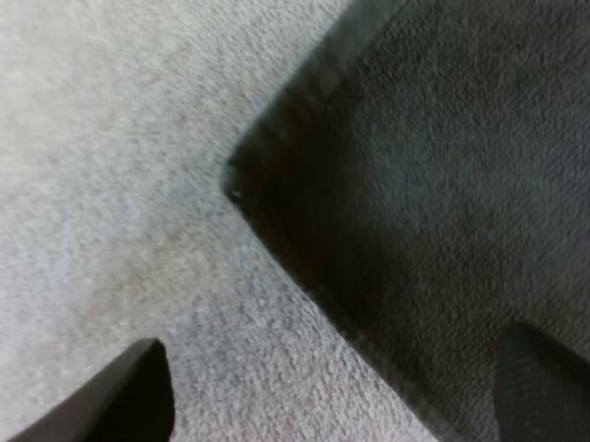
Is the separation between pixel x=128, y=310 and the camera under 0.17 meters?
No.
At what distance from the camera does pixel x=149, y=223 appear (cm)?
22.4 centimeters.
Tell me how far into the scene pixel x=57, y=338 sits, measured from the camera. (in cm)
24.0 centimeters.
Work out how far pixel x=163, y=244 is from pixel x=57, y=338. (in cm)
6.5 centimeters.
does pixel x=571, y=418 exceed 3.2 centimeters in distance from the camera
Yes.
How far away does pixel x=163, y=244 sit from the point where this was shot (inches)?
8.8 inches.
